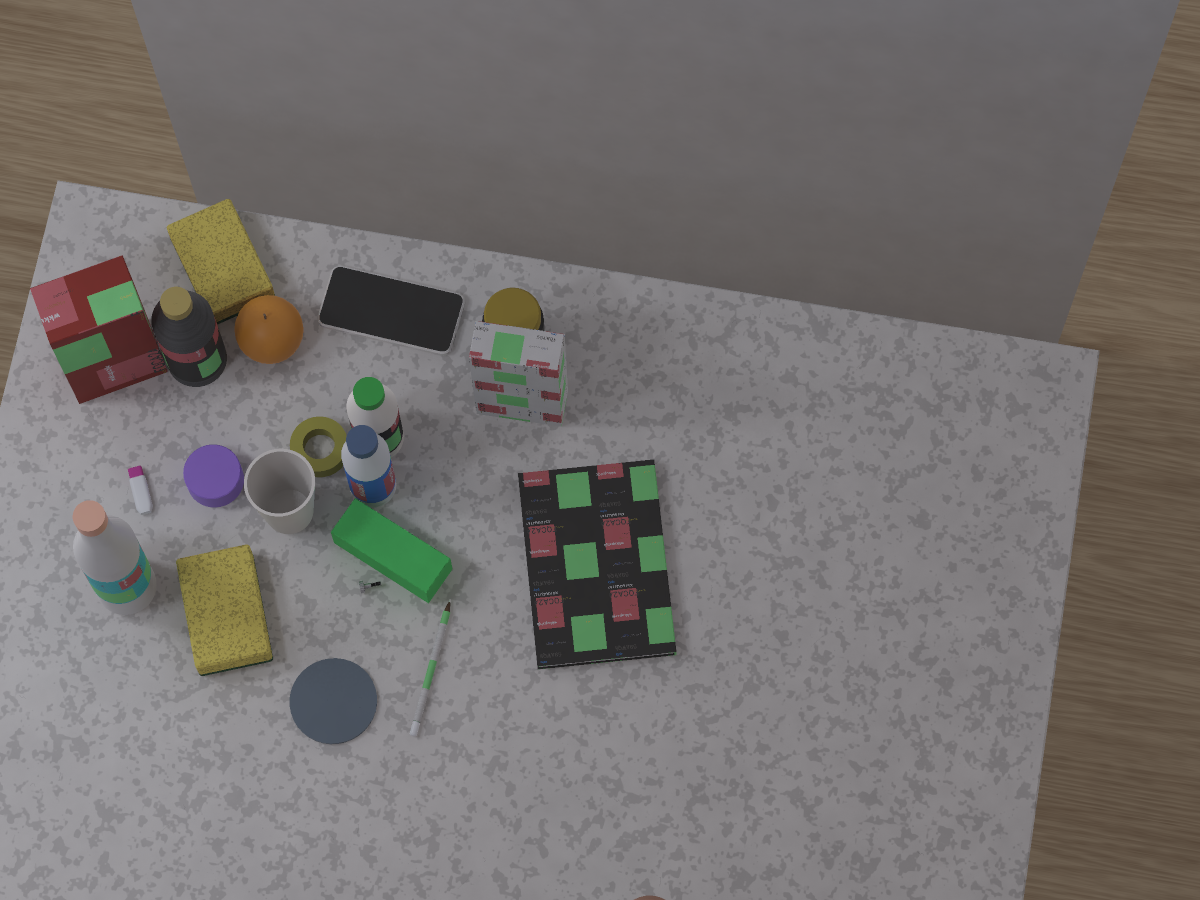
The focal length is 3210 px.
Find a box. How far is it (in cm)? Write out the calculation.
Position in the image: (519, 373)
Opposite edges: (470, 366), (566, 380)
Size in pixels = √((566 - 470)² + (380 - 366)²) = 97 px
Actual size ≈ 9.4 cm
Distance = focal length · actual size / size in pixels = 3210 · 9.4 / 97 = 311.1 cm
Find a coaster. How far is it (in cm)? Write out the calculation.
Position in the image: (333, 701)
Opposite edges: (290, 701), (376, 701)
Size in pixels = 376 - 290 = 86 px
Actual size ≈ 8.4 cm
Distance = focal length · actual size / size in pixels = 3210 · 8.4 / 86 = 313.5 cm
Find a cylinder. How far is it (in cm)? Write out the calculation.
Position in the image: (213, 475)
Opposite edges: (200, 448), (227, 503)
Size in pixels = √((227 - 200)² + (503 - 448)²) = 61 px
Actual size ≈ 6.2 cm
Distance = focal length · actual size / size in pixels = 3210 · 6.2 / 61 = 326.3 cm
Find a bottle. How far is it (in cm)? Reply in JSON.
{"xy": [376, 411], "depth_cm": 310.9}
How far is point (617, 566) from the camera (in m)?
3.167
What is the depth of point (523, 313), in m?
3.160
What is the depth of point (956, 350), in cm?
324.9
